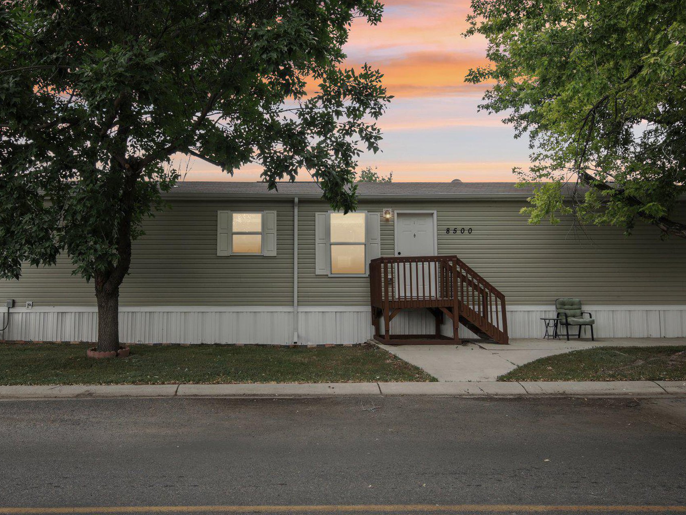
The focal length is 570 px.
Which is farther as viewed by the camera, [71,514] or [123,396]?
[123,396]

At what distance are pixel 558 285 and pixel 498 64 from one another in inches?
286

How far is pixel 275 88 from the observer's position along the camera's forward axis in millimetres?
10878

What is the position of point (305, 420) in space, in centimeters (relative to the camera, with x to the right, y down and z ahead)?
(-46, 192, 673)

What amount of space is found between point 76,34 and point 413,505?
28.6 ft

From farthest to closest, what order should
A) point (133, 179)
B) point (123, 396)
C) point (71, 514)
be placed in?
point (133, 179) → point (123, 396) → point (71, 514)

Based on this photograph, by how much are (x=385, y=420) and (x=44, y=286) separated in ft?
33.9

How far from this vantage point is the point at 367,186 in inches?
573

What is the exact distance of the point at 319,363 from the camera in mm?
10727

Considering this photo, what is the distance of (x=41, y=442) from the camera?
5560 millimetres

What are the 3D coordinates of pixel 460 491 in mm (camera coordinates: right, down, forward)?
(883, 1769, 4411)

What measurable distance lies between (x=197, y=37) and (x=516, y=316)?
33.0ft

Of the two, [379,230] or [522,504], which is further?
[379,230]

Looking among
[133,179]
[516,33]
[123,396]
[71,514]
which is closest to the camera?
[71,514]

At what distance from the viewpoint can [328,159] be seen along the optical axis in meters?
10.7

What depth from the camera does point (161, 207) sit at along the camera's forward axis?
13511mm

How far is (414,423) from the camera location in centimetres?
665

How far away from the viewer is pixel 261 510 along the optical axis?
12.9 ft

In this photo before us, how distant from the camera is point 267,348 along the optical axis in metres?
12.9

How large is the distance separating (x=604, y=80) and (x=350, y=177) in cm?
458

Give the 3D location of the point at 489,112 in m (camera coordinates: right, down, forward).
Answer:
(5.30, -5.29, 21.03)

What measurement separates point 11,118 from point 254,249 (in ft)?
21.6

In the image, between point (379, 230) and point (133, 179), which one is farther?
point (379, 230)
